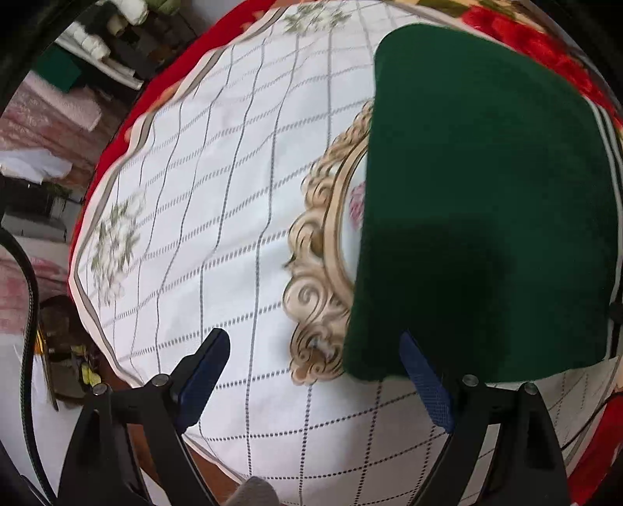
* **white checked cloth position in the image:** 218,218
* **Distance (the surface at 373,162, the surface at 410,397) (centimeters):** 18
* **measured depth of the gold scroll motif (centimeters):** 18
